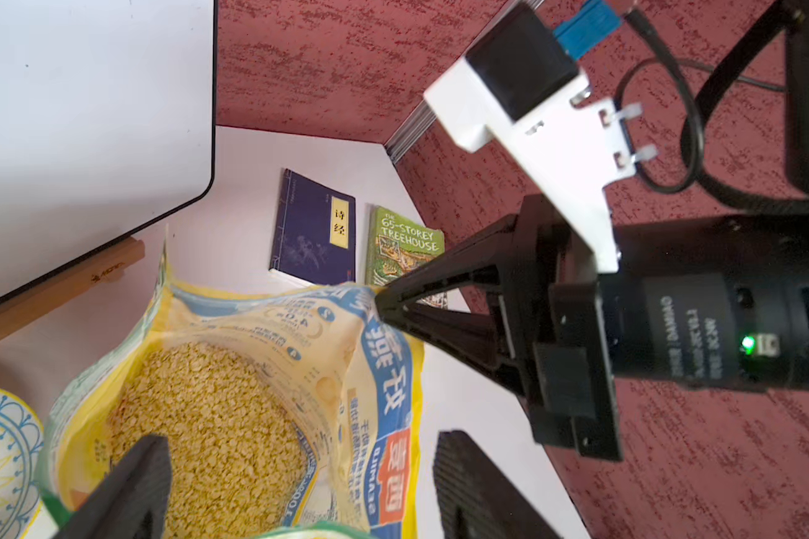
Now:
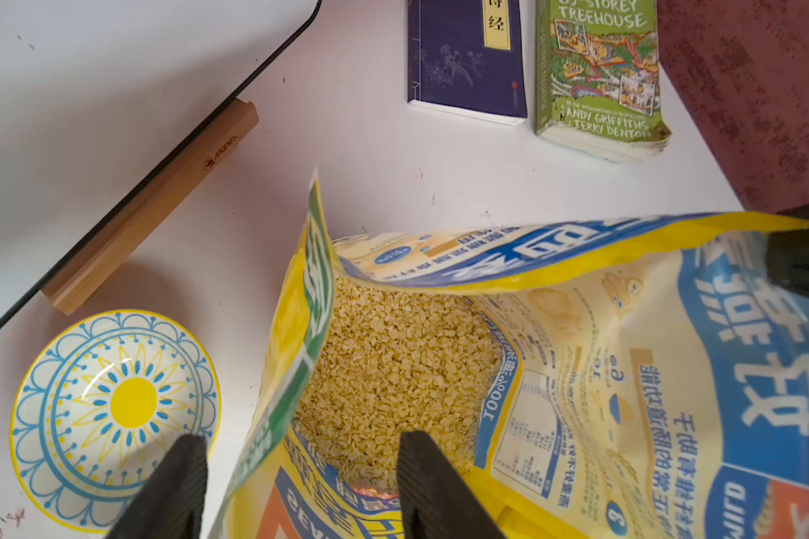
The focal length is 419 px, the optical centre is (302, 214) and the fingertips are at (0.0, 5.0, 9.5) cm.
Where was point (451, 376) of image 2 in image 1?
[261, 468]
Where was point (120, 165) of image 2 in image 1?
[8, 268]
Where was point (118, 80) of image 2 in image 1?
[42, 198]
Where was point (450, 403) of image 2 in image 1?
[257, 495]
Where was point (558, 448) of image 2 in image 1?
[330, 521]
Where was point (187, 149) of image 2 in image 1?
[80, 265]
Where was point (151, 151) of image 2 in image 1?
[45, 260]
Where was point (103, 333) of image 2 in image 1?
out of view
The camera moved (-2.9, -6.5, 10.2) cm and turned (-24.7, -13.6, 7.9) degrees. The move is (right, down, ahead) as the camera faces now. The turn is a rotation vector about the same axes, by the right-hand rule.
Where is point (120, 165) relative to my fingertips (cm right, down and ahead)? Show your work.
In image 1: (8, 268)
Lens distortion: small, but non-square pixels can throw off triangulation
Depth by eye ≈ 27.6 cm
Right of the camera ≈ -12.1 cm
Down from the camera ≈ -3.0 cm
From the fingertips = (right, down, depth) - fingertips = (-12.1, -3.0, 27.6) - (0.0, 5.0, 9.5) = (-12.1, -8.0, 18.1) cm
If I closed now, would that point be between the fingertips? no
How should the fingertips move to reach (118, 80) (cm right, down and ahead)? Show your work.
In image 1: (42, 198)
Lens distortion: small, but non-square pixels can throw off triangulation
Depth by eye ≈ 24.7 cm
Right of the camera ≈ -10.9 cm
Down from the camera ≈ -7.4 cm
From the fingertips = (right, down, depth) - fingertips = (-10.9, -7.4, 24.7) - (0.0, 5.0, 9.5) = (-10.9, -12.4, 15.2) cm
If I closed now, would that point be between the fingertips? no
